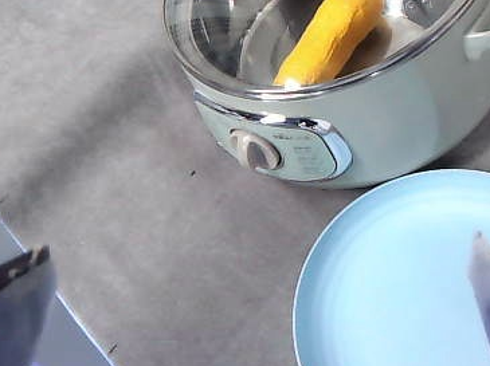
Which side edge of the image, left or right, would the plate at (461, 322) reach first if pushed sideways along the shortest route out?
right
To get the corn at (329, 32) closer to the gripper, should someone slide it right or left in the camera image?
left
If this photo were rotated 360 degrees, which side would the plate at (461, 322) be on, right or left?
right
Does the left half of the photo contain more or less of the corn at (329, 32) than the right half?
less
